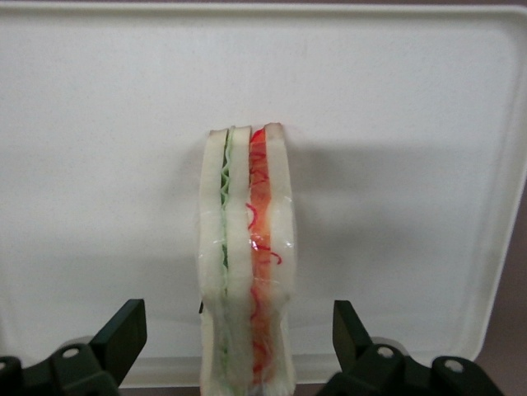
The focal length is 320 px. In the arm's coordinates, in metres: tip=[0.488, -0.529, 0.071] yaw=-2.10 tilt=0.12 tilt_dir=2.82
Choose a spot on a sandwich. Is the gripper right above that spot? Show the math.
Sandwich: at (246, 263)
Spot straight below the gripper: (242, 304)
Error right in the picture ≈ 0.004 m
Error up in the picture ≈ 0.025 m
Picture right, in the arm's axes = (cos(yaw), sin(yaw)) = (cos(-2.10), sin(-2.10)) = (-0.505, -0.863)
Picture up, in the arm's axes = (-sin(yaw), cos(yaw)) = (0.863, -0.505)
Move = error right × picture right + error up × picture up = 0.004 × (-0.505, -0.863) + 0.025 × (0.863, -0.505) = (0.020, -0.016) m
Goal = tip + move = (0.488, -0.529) + (0.020, -0.016) = (0.508, -0.545) m
Length of the move = √(0.020² + (-0.016)²) = 0.026 m
Lined up (within 0.02 m)? 0.026 ≥ 0.02, so no
